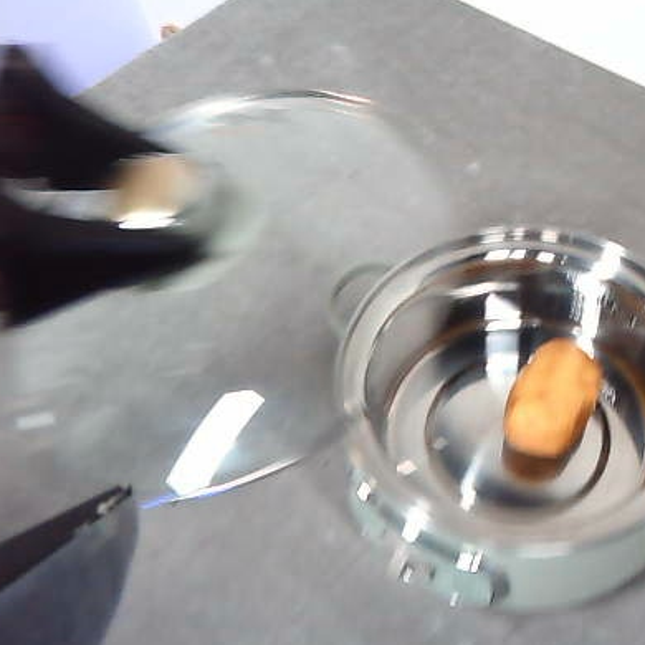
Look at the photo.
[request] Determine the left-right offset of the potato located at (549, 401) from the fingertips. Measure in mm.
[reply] Right by 93 mm
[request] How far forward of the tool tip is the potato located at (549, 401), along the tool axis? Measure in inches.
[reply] About 13.1 in
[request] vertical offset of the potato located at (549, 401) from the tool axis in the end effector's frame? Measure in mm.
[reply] Down by 130 mm
